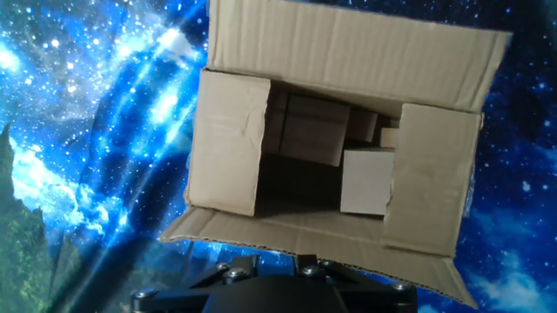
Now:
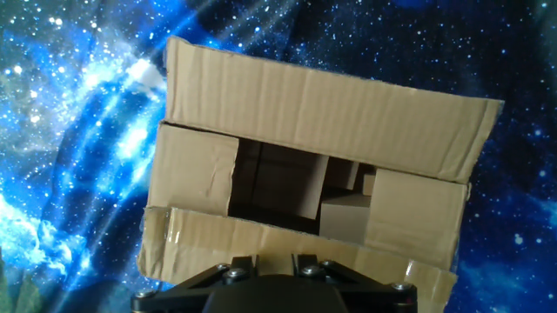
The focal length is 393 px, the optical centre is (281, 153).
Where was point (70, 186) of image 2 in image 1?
[107, 150]
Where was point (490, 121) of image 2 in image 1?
[499, 52]
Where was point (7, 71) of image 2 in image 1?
[45, 45]
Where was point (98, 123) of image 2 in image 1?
[132, 90]
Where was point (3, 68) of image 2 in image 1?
[41, 42]
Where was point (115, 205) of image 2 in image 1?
[150, 165]
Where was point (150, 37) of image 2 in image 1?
[178, 8]
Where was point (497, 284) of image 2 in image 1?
[508, 229]
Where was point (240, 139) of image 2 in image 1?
[272, 81]
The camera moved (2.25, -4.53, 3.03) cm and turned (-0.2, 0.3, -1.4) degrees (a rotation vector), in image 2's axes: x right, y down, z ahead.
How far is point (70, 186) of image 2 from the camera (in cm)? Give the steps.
Match in image 1: (107, 150)
Lens distortion: small
Without the rotation = (107, 150) rotated by (0.2, -0.3, 1.4) degrees = (105, 144)
Shift in y = 144 - 186 = -42 px
Pixels from centre = 144 - 153 = -9 px
Depth = (focal length × move down - pixels from centre × move ahead) / shift = (393 × (-4.53) - (-9) × 3.03) / (-42) = (-1780.29 - (-27.27)) / (-42) = -1753.02 / (-42) = 41.7 cm
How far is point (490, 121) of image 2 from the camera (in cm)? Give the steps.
Match in image 1: (499, 52)
Lens distortion: small
Without the rotation = (499, 52) rotated by (0.2, -0.3, 1.4) degrees = (499, 56)
Shift in y = 56 - 121 = -65 px
Pixels from centre = 56 - 153 = -97 px
Depth = (focal length × move down - pixels from centre × move ahead) / shift = (393 × (-4.53) - (-97) × 3.03) / (-65) = (-1780.29 - (-293.91)) / (-65) = -1486.38 / (-65) = 22.9 cm
